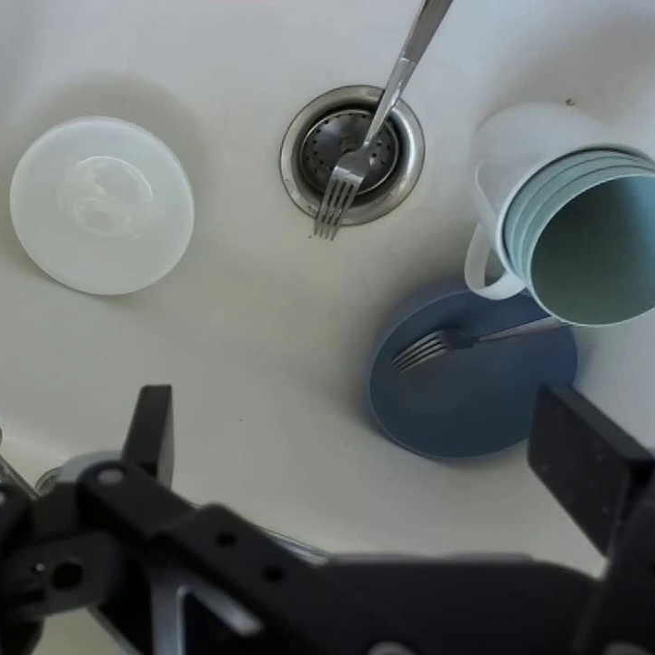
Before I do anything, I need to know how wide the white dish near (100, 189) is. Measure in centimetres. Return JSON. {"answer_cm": 13.5}
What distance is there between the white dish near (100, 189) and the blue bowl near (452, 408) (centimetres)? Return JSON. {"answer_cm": 35.6}
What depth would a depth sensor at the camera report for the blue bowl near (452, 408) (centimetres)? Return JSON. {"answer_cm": 59.5}
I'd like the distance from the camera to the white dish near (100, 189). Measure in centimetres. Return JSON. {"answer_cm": 50.2}
